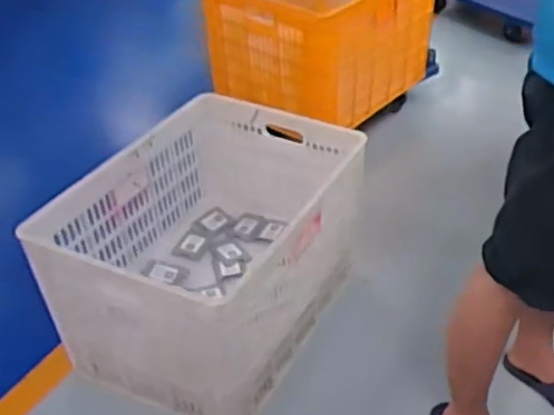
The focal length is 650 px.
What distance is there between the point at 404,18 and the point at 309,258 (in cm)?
108.6

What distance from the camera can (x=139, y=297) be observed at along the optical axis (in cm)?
129.7

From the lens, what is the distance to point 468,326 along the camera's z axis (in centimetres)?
112.4

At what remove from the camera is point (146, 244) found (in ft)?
5.84

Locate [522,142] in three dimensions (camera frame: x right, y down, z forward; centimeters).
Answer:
(36.1, -9.5, 94.3)

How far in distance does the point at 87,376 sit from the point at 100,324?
0.22 metres

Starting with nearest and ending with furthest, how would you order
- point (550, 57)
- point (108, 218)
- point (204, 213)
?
point (550, 57) < point (108, 218) < point (204, 213)

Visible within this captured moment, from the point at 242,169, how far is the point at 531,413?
1.02 m

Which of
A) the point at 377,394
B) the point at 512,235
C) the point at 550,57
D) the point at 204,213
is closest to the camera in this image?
the point at 550,57

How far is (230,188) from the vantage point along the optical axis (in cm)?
192.3

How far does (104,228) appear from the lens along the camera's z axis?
5.308 ft

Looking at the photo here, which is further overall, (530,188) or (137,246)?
(137,246)

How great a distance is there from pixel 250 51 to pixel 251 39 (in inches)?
1.73

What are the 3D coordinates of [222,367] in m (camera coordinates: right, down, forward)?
(-0.108, 0.321, 1.292)

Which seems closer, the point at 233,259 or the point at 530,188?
the point at 530,188

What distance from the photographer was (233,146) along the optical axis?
187.4 cm

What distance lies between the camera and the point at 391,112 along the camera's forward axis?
2.65m

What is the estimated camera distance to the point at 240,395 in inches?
52.90

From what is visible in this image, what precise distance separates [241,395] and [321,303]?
0.39 m

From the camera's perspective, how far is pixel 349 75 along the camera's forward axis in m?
2.11

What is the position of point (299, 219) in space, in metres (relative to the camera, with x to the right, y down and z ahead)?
(0.050, 0.029, 1.401)

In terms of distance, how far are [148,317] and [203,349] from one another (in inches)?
5.39
